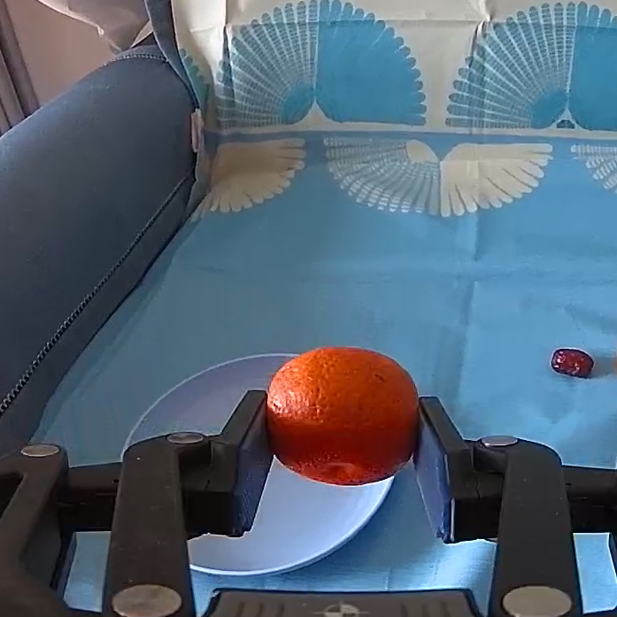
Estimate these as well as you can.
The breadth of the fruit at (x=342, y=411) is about 0.029 m.
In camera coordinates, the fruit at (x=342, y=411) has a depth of 0.122 m.
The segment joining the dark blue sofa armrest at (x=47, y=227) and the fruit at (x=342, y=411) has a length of 0.496 m.
